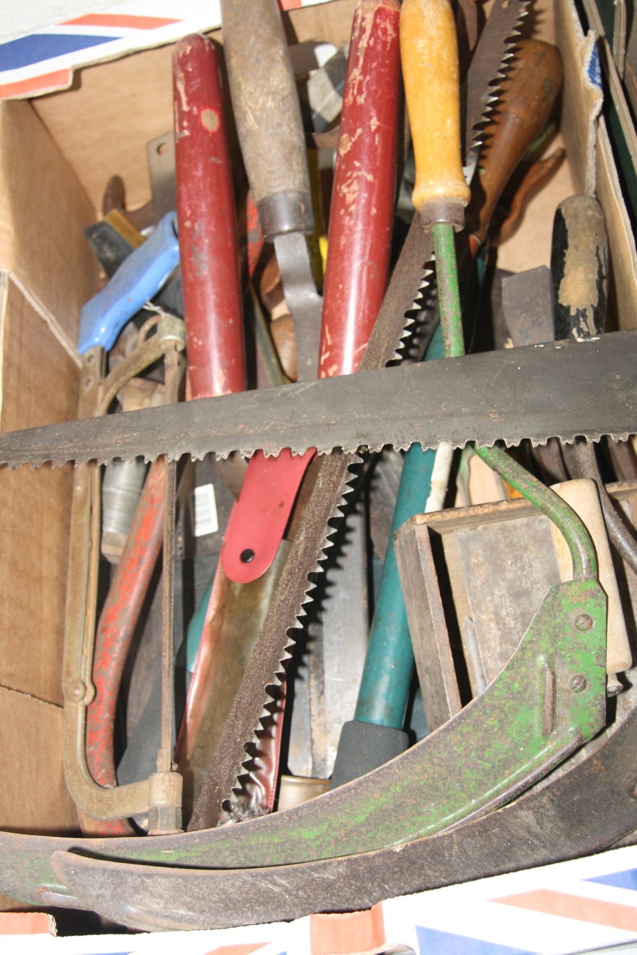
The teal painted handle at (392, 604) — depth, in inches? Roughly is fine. 22 in
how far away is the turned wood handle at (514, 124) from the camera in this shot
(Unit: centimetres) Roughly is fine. 60 cm
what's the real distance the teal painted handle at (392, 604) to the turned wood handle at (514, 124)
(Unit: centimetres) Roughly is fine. 27 cm
